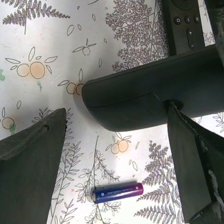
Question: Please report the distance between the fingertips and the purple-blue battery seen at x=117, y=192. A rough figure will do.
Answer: Roughly 8 centimetres

